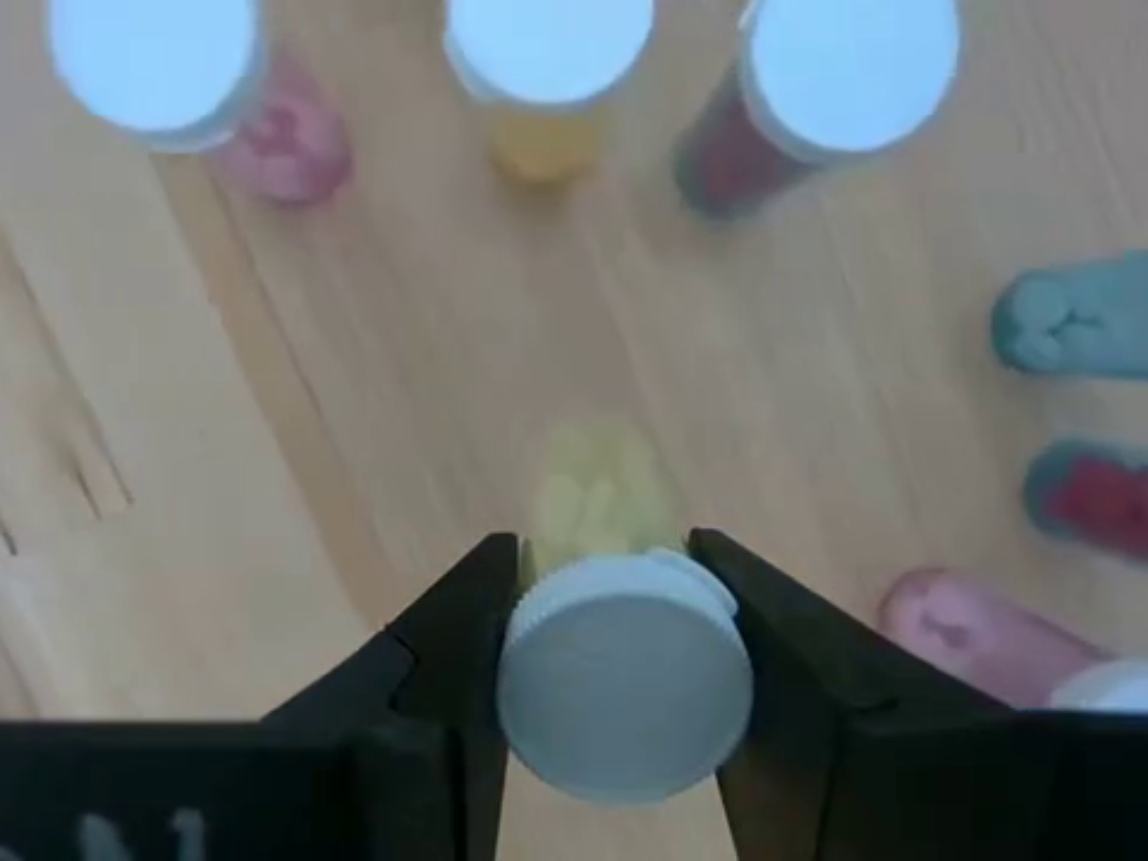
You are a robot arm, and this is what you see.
Query: Suppose this picture is shown in a mirrored, selfie-style preview. Does the pink bottle near x=168, y=63 appear on the left or right side of the small yellow bottle near x=541, y=51?
Result: Right.
Query: If the small yellow bottle near x=541, y=51 and the pink bottle near x=168, y=63 were accidentally swapped, on which side of the small yellow bottle near x=541, y=51 would the pink bottle near x=168, y=63 then be, left or right?
Result: Right.
